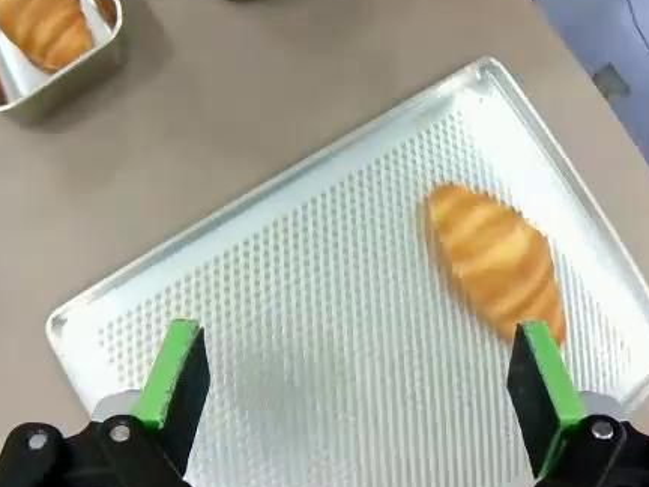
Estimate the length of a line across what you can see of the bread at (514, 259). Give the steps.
True span: about 6.9 cm
Edge pixels: (455, 281), (547, 247)
Apparent span = sqrt((547 - 455)^2 + (281 - 247)^2) = 98 px
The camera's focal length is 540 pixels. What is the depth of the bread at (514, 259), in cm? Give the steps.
Depth = focal length * true span / apparent span = 540 * 6.9 / 98 = 38.0 cm
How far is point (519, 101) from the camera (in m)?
0.43
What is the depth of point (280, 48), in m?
0.42
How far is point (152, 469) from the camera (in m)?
0.08
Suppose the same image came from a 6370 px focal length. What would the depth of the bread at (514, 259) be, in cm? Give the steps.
Depth = focal length * true span / apparent span = 6370 * 6.9 / 98 = 448.5 cm
